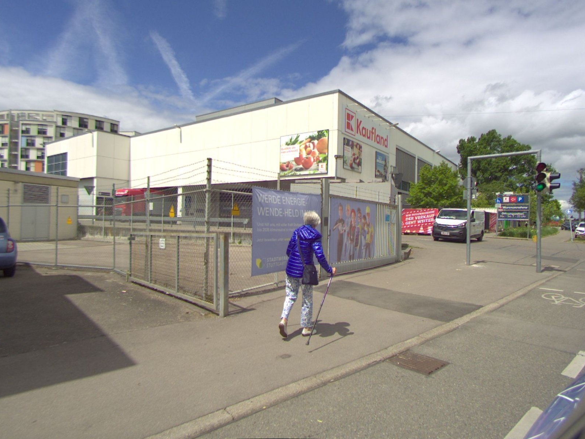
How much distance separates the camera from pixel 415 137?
152 ft

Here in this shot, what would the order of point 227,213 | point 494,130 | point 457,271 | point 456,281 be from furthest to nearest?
point 494,130
point 457,271
point 456,281
point 227,213

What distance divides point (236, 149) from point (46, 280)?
29564 millimetres

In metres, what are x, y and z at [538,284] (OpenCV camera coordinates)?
(5.87, 1.49, 8.95)

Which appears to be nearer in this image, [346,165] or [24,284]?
[24,284]

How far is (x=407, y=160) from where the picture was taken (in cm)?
4393

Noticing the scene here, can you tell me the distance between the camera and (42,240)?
22.0 meters

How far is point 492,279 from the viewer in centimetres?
945

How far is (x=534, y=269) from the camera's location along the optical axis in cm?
1149

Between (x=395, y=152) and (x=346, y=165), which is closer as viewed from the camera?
(x=346, y=165)

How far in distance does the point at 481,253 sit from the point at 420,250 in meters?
2.36

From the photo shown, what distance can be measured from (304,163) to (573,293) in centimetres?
2516

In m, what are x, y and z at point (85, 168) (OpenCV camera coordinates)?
(-27.12, -6.37, 46.35)

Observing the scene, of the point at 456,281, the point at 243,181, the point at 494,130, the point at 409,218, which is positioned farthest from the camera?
the point at 494,130

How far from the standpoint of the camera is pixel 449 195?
1367 inches

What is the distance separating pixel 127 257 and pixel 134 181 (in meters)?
42.5

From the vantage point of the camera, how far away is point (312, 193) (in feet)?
28.0

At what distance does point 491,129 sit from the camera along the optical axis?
67.7 m

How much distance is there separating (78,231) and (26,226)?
3441mm

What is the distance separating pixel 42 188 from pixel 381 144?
29.6 meters

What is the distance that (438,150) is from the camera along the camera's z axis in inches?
2105

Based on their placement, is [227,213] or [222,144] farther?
[222,144]

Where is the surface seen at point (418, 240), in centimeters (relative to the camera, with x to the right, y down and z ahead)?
(669, 108, 1972)
